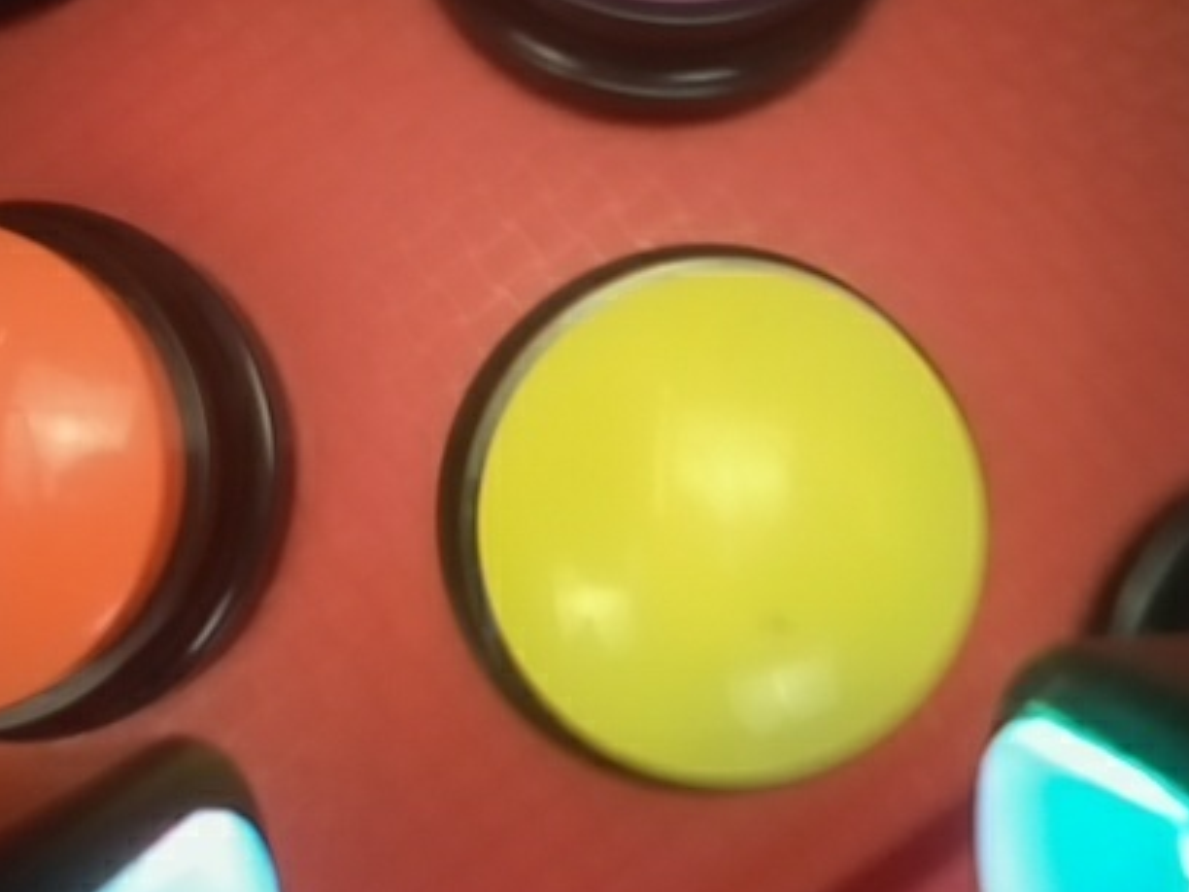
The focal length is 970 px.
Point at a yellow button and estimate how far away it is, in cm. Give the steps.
Location: (727, 511)
Opposite edges: (441, 518), (986, 518)
Size in pixels = 986 - 441 = 545 px
Physical size: about 7.9 cm
Distance = focal length * physical size / size in pixels = 970 * 7.9 / 545 = 14.1 cm
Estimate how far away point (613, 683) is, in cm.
12.9
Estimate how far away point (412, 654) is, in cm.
16.2
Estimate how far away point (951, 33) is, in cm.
17.4
